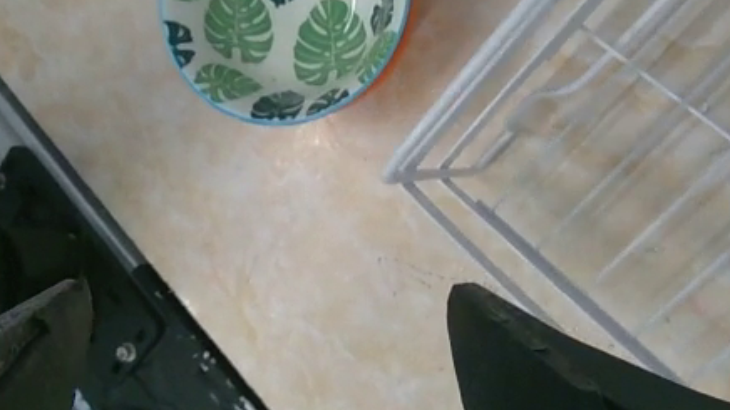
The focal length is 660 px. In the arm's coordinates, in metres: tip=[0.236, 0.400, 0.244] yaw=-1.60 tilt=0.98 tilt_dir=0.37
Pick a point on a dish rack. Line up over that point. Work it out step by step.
Dish rack: pixel (618, 153)
Going straight down, the gripper lands at: (488, 242)
Error right in the image: about 0.062 m
Error up in the image: about 0.045 m
Image right, in the arm's axes = (cos(yaw), sin(yaw)) = (cos(-1.60), sin(-1.60)) = (-0.029, -1.000)
Image up, in the arm's axes = (-sin(yaw), cos(yaw)) = (1.000, -0.029)
Move = error right * image right + error up * image up = 0.062 * (-0.029, -1.000) + 0.045 * (1.000, -0.029) = (0.043, -0.063) m
Target = tip + move = (0.236, 0.400) + (0.043, -0.063) = (0.279, 0.337) m
Distance to move = sqrt(0.043^2 + (-0.063)^2) = 0.076 m
Lined up already (within 0.02 m)? 0.076 >= 0.02, so no
